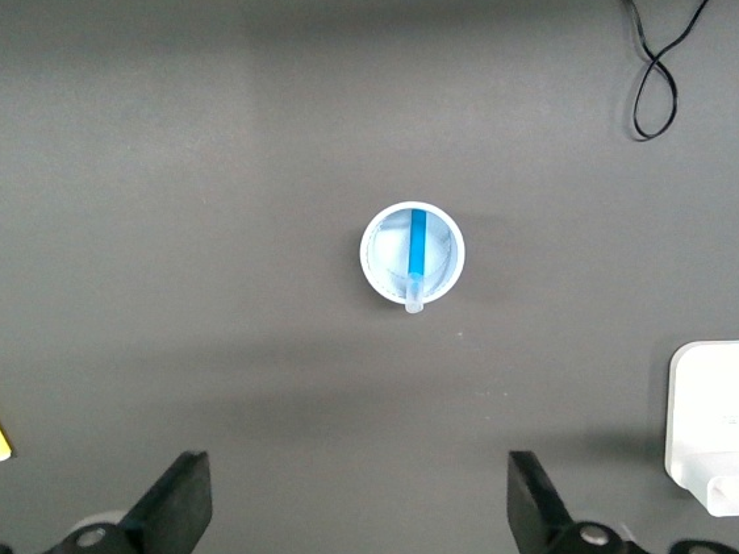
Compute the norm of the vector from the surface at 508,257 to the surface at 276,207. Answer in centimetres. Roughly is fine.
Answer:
25 cm
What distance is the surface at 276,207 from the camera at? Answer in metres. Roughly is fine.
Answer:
0.55 m
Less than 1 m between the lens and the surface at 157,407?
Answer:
Yes
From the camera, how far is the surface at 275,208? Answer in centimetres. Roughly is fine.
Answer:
55 cm
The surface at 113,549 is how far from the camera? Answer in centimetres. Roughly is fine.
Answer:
10 cm
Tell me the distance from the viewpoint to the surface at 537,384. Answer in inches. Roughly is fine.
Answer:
22 in
